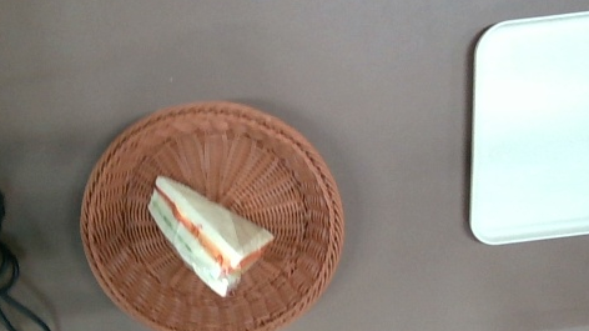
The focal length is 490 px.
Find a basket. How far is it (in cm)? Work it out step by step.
Location: (232, 151)
Edges: (81, 222), (343, 222)
Size in the image = 343 − 81 = 262 px
True size ≈ 29.0 cm
Depth = focal length × true size / size in the image = 490 × 29.0 / 262 = 54.2 cm
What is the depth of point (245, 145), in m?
0.548
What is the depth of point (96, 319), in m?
0.636
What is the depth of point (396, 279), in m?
0.624
